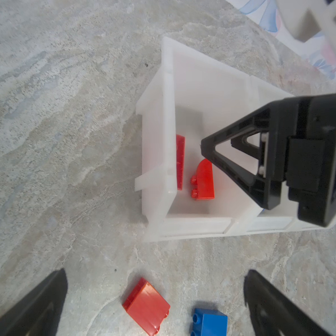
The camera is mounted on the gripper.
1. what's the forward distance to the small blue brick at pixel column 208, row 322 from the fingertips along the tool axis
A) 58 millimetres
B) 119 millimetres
A)
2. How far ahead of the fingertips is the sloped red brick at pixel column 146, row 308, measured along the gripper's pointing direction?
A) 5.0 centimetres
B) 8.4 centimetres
A)
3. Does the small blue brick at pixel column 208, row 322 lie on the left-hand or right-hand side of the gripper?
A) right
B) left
A)
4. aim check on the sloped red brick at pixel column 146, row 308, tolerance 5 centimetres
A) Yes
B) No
B)
